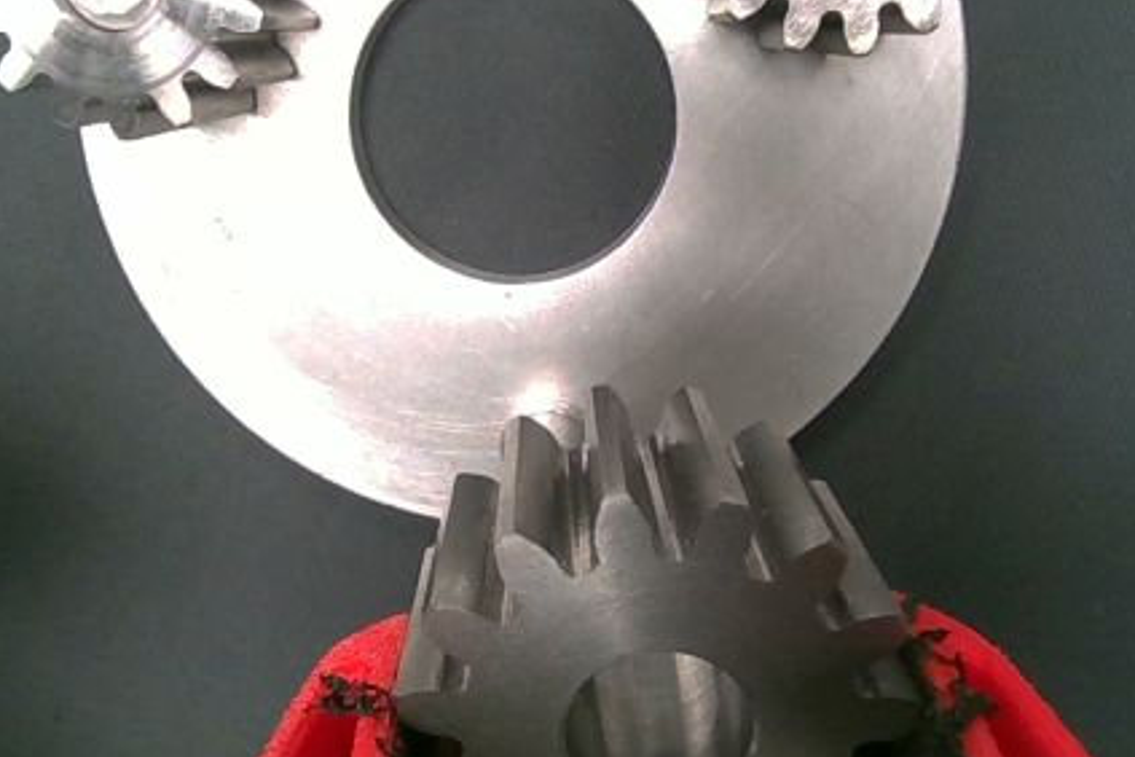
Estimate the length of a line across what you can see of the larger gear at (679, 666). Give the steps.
Physical span ≈ 3.9 cm
Edges: (413, 611), (912, 715)
Span in pixels = √((912 - 413)² + (715 - 611)²) = 510 px
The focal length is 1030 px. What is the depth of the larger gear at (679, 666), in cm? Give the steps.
Depth = focal length · physical span / span in pixels = 1030 · 3.9 / 510 = 7.9 cm
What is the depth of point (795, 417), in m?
0.172
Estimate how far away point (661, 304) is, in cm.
16.7
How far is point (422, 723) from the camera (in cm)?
7.9
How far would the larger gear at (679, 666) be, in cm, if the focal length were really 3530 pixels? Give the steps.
Depth = focal length · physical span / span in pixels = 3530 · 3.9 / 510 = 27.0 cm
